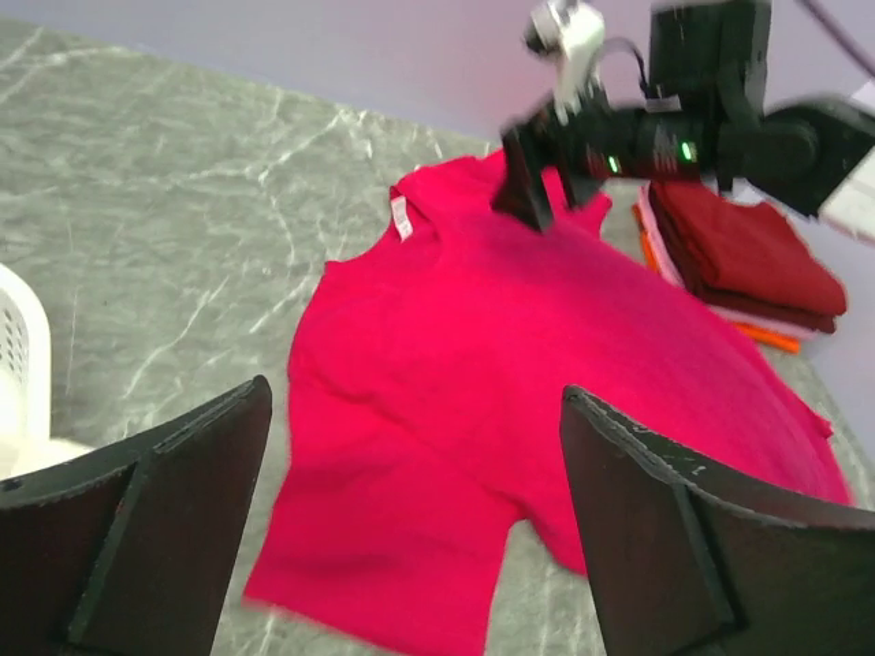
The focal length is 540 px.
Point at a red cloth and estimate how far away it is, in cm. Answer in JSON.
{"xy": [439, 347], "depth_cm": 48.4}
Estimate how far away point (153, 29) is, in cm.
54.5
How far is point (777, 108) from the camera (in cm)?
32.1
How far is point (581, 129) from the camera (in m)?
0.41
